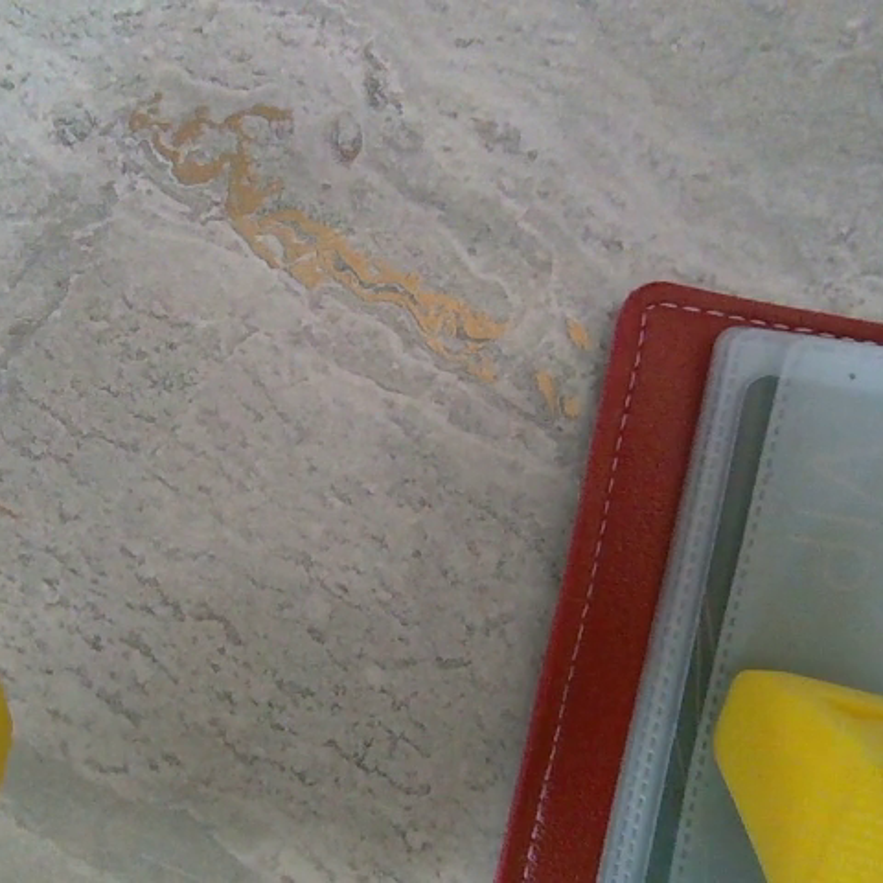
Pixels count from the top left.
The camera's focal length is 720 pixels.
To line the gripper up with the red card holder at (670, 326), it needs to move 4.4 centimetres to the right.
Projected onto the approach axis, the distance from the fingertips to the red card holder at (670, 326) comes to 3.3 centimetres.
